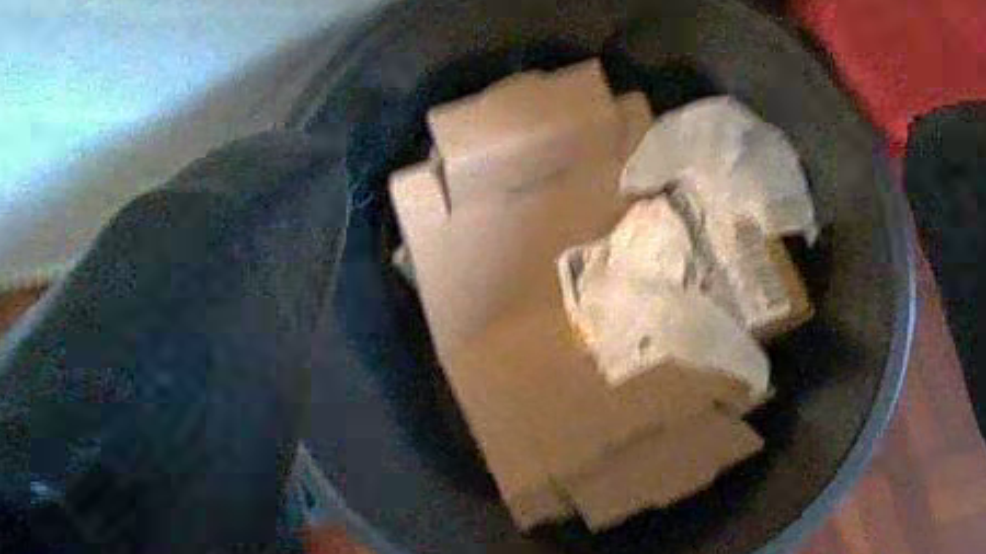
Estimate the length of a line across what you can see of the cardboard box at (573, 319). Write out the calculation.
Physical size: about 22.8 cm
Edge pixels: (493, 86), (638, 510)
Apparent size = sqrt((638 - 493)^2 + (510 - 86)^2) = 448 px
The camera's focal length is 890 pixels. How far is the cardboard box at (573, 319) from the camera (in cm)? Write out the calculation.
Distance from the camera = focal length * physical size / apparent size = 890 * 22.8 / 448 = 45.3 cm
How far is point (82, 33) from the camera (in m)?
0.330
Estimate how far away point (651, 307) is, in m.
0.501
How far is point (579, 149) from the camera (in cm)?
48.9
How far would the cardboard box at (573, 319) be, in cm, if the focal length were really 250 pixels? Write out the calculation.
Distance from the camera = focal length * physical size / apparent size = 250 * 22.8 / 448 = 12.7 cm
